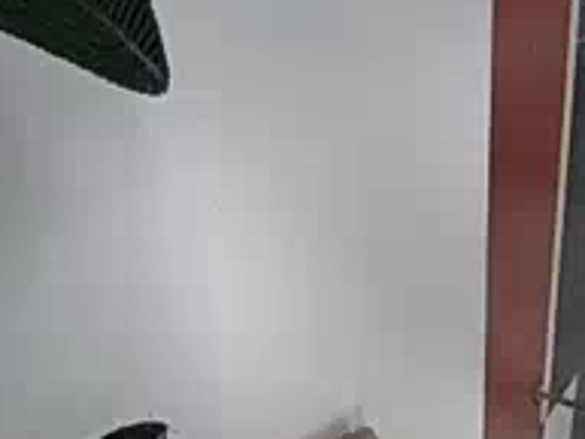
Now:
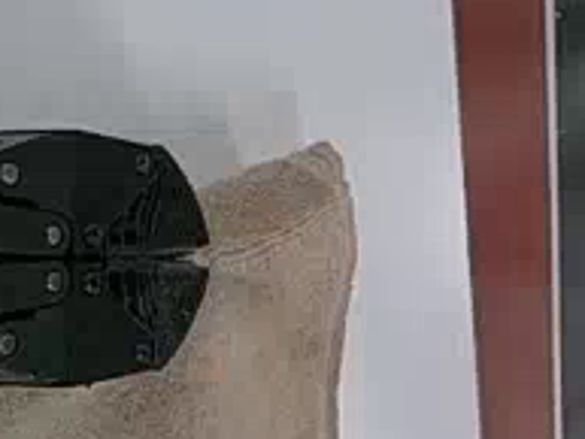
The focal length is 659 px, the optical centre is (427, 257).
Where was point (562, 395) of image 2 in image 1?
[557, 307]
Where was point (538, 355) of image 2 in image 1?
[537, 266]
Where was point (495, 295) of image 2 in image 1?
[501, 202]
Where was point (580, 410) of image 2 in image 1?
[573, 324]
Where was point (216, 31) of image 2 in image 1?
out of view
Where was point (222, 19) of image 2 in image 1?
out of view
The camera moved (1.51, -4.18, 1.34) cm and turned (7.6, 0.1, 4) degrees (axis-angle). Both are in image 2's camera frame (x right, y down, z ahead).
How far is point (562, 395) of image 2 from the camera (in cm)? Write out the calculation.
Match in image 1: (557, 307)
Lens distortion: small
With the camera's turn undone = (557, 307) rotated by (-7.6, -0.1, -4) degrees = (564, 387)
Disparity in y = 387 - 395 = -8 px, too small to triangulate
Depth ≈ 359.3 cm
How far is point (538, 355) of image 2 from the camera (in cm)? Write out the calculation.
Match in image 1: (537, 266)
Lens distortion: small
With the camera's turn undone = (537, 266) rotated by (-7.6, -0.1, -4) degrees = (540, 346)
Disparity in y = 346 - 355 = -9 px, too small to triangulate
Depth ≈ 320.1 cm
